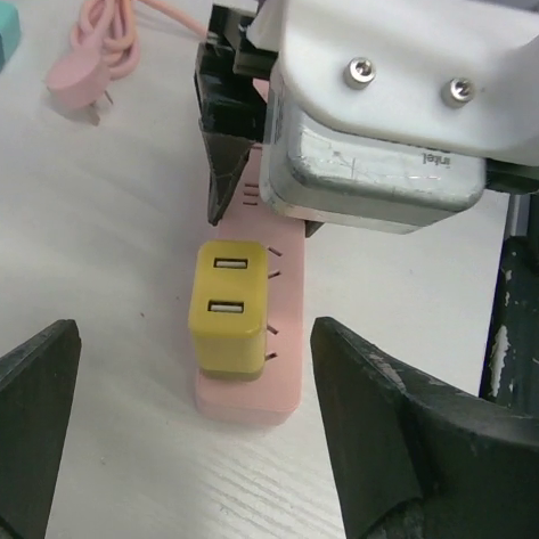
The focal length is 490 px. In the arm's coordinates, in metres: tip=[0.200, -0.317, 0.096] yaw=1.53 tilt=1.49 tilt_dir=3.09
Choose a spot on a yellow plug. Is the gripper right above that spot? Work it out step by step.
Yellow plug: pixel (229, 293)
Spot straight below the gripper: (169, 418)
Offset right in the image ≈ 0.013 m
Offset up in the image ≈ 0.021 m
Image right, in the arm's axes = (cos(yaw), sin(yaw)) = (cos(1.53), sin(1.53)) = (0.041, 0.999)
Image up, in the arm's axes = (-sin(yaw), cos(yaw)) = (-0.999, 0.041)
Move = offset right × image right + offset up × image up = 0.013 × (0.041, 0.999) + 0.021 × (-0.999, 0.041) = (-0.020, 0.014) m
New position = tip + move = (0.200, -0.317) + (-0.020, 0.014) = (0.180, -0.303) m
Distance to move = √((-0.020)² + 0.014²) = 0.024 m
Lined up (within 0.02 m)? 0.024 ≥ 0.02, so no
